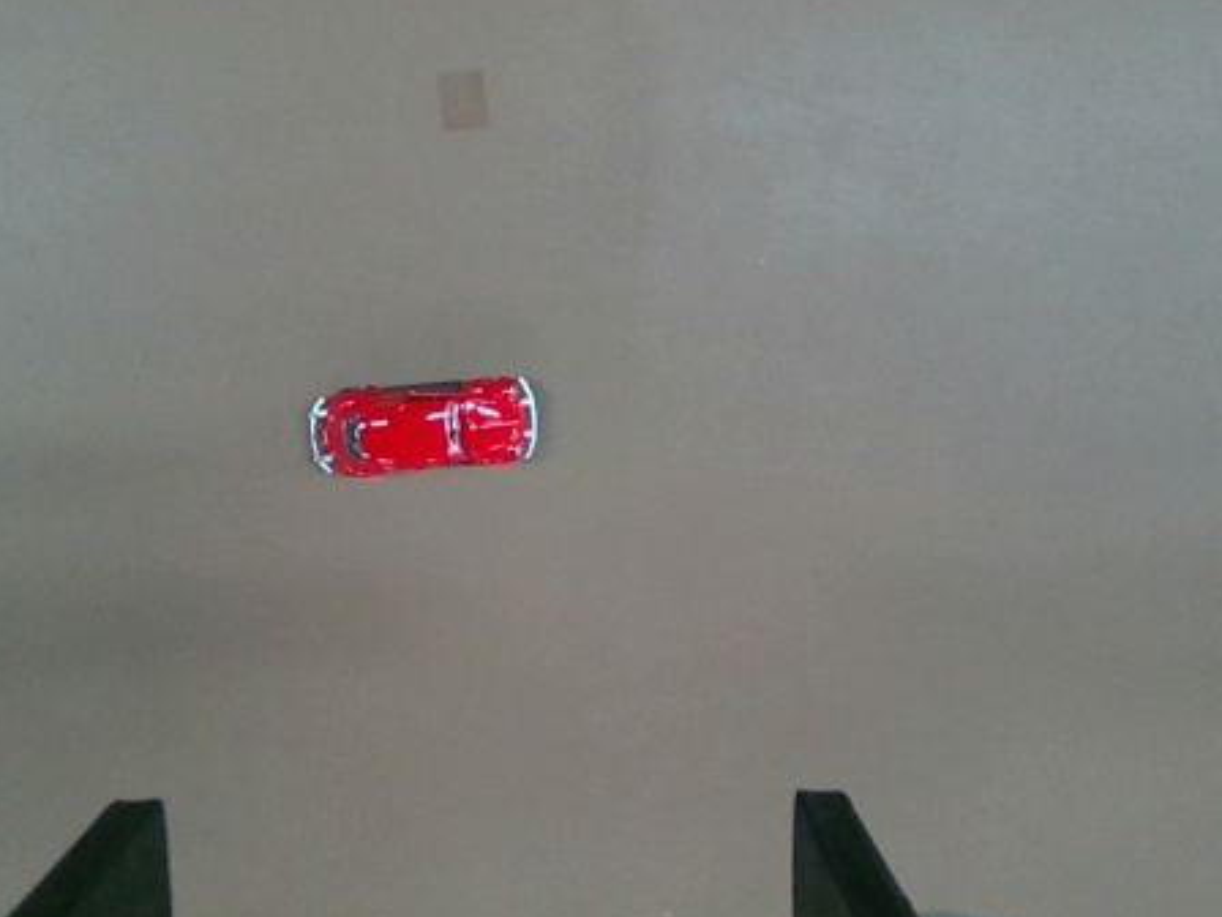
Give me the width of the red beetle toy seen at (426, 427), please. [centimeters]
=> Around 4.2 cm across.
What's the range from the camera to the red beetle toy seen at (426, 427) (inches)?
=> The camera is 21.2 in from the red beetle toy seen at (426, 427).
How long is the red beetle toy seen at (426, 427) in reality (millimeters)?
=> Around 121 mm long.
